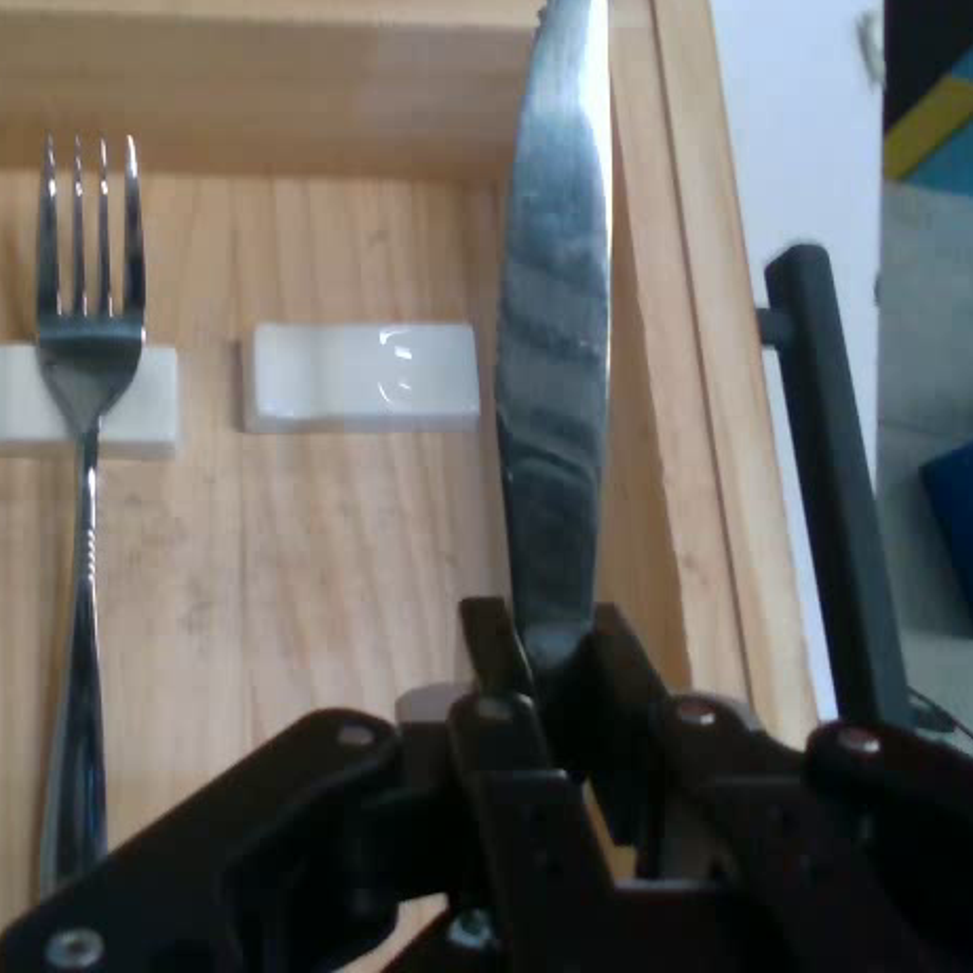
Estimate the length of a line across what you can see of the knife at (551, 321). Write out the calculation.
Actual size ~ 1.4 cm
Edges: (499, 320), (609, 323)
Size in the image = sqrt((609 - 499)**2 + (323 - 320)**2) = 110 px
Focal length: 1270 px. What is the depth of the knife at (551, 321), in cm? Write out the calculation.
Distance from the camera = focal length * actual size / size in the image = 1270 * 1.4 / 110 = 16.2 cm
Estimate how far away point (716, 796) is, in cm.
11.7
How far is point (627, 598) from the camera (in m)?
0.364
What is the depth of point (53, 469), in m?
0.414
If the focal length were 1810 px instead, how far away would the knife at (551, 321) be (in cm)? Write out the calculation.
Distance from the camera = focal length * actual size / size in the image = 1810 * 1.4 / 110 = 23.0 cm
